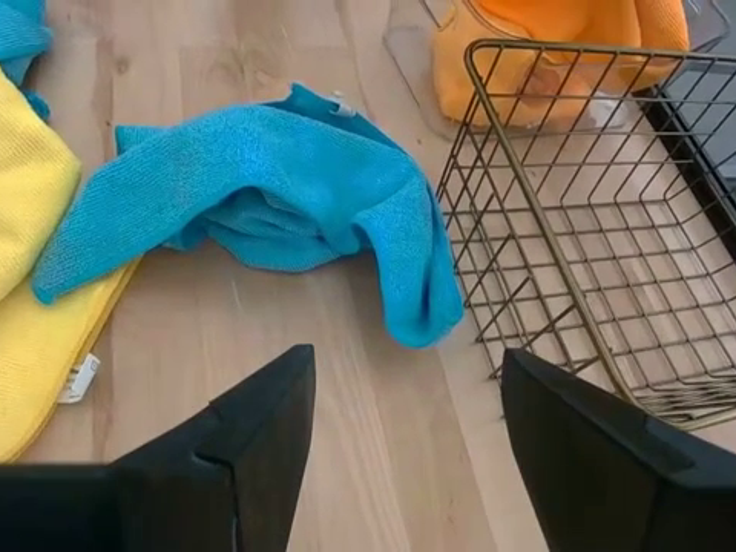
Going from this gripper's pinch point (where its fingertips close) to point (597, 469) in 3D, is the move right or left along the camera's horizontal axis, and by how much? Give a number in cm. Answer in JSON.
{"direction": "right", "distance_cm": 2.2}

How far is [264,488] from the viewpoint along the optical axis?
6.9 centimetres

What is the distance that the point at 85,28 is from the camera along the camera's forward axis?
368 millimetres

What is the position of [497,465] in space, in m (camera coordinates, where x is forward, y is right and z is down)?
(0.284, 0.074, 0.109)

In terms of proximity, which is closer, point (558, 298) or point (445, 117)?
point (558, 298)

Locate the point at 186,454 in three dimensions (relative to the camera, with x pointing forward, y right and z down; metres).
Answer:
(0.059, -0.022, 0.021)

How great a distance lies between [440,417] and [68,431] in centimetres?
19.5

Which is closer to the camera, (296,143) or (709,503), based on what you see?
(709,503)

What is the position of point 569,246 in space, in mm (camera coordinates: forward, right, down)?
(387, 157, -23)

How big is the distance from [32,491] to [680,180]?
21.34 inches

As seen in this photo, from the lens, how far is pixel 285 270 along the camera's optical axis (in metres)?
0.307

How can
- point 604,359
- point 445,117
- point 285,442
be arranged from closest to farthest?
point 285,442 → point 604,359 → point 445,117

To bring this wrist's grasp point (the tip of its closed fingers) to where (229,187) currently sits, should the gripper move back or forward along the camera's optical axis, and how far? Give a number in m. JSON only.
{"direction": "forward", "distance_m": 0.142}

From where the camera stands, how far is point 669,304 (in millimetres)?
382

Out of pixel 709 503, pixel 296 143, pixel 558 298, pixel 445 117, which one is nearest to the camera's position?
pixel 709 503

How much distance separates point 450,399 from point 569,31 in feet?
0.991

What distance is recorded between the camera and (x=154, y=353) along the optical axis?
0.876 feet

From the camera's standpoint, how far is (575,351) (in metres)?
0.340

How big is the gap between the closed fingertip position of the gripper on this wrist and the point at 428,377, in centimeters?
19.8

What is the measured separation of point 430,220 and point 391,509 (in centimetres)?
16.5

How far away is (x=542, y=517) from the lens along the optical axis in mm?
87

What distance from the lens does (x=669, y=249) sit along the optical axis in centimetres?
41.3

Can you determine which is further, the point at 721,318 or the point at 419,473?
the point at 721,318

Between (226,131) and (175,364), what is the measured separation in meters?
0.128

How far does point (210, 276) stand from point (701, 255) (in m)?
0.398

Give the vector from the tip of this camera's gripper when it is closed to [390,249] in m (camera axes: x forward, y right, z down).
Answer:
(0.167, 0.002, -0.034)

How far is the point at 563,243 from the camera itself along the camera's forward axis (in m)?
0.387
